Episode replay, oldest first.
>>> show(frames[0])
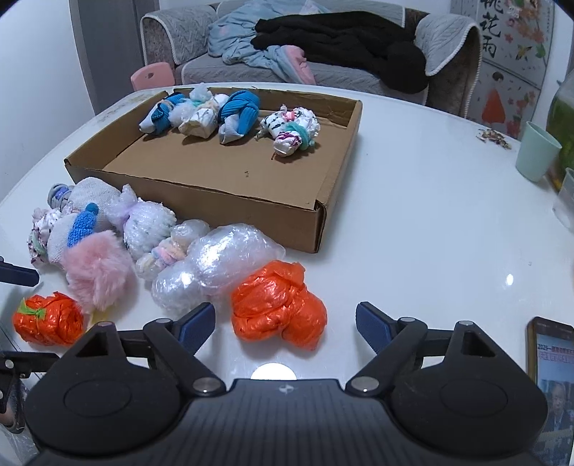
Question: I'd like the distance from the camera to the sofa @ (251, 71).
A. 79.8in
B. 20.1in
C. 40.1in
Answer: C.

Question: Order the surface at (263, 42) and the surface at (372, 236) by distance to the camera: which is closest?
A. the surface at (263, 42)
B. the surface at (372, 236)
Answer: B.

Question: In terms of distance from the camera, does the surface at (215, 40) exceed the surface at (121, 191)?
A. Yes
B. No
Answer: A.

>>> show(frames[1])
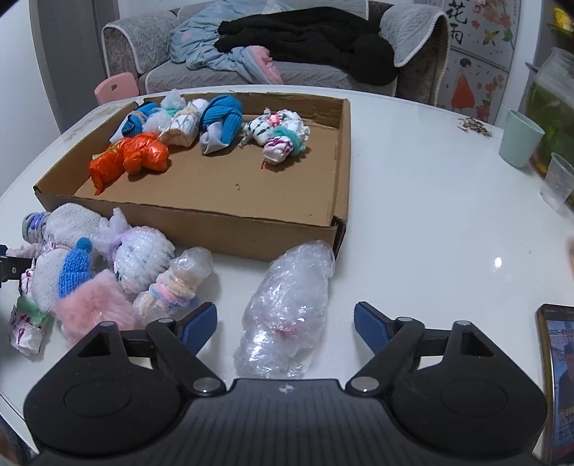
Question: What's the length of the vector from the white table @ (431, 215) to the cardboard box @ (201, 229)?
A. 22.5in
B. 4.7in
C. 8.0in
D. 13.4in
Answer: C.

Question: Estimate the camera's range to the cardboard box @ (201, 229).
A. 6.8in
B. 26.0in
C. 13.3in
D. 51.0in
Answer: A.

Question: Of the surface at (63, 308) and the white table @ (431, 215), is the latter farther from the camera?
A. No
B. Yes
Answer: B.

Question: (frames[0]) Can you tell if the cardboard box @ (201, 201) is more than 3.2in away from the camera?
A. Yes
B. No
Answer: A.

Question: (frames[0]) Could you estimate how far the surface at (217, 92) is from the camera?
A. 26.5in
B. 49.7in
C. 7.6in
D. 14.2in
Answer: D.

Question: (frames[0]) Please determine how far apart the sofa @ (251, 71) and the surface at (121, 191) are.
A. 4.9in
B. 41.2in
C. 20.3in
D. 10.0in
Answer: B.

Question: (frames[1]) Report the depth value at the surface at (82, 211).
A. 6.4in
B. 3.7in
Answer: A.

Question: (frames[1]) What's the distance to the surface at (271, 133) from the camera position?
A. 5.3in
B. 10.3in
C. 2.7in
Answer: B.

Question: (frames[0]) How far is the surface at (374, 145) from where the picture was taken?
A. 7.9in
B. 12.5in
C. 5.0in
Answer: B.

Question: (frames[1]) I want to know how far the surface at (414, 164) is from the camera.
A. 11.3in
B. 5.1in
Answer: A.

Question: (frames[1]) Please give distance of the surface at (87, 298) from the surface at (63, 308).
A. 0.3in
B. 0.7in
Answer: B.

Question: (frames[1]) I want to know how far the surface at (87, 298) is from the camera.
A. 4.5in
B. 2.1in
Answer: A.

